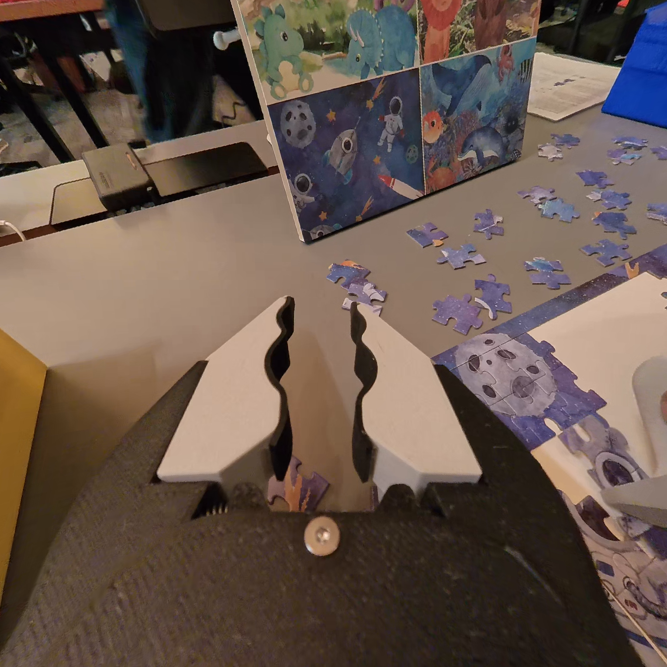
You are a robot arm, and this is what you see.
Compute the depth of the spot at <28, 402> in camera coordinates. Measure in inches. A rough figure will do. 7 inches
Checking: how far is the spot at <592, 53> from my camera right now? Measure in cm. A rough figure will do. 160 centimeters
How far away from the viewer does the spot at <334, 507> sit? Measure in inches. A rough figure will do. 6 inches
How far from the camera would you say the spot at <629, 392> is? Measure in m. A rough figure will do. 0.19 meters
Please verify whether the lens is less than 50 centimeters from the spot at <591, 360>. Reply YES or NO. YES
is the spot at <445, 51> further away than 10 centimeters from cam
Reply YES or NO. YES
